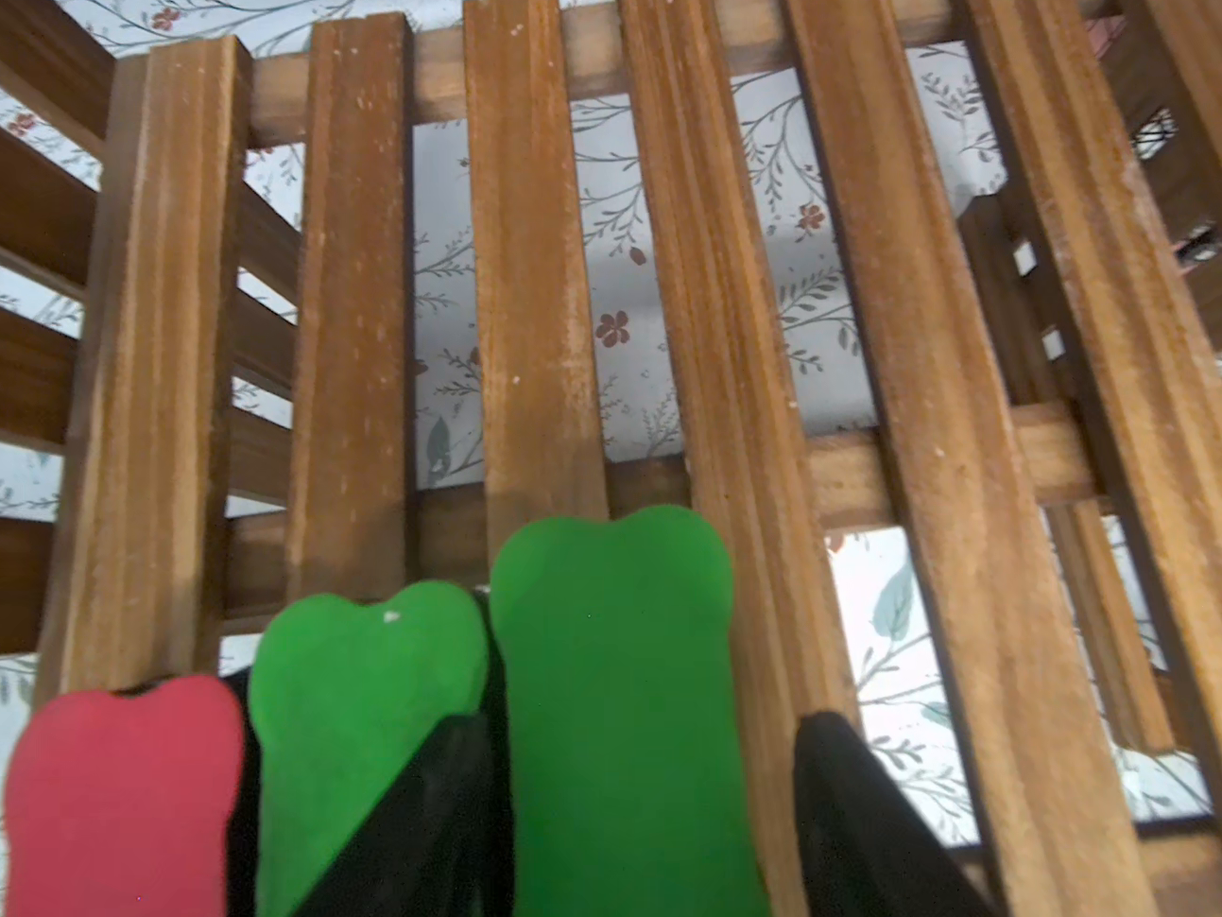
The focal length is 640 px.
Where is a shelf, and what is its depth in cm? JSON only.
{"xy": [697, 261], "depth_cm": 13.5}
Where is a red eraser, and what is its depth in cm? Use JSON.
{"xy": [121, 800], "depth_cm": 9.4}
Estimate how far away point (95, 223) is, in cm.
14.9
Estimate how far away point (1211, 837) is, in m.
0.108
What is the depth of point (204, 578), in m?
0.125
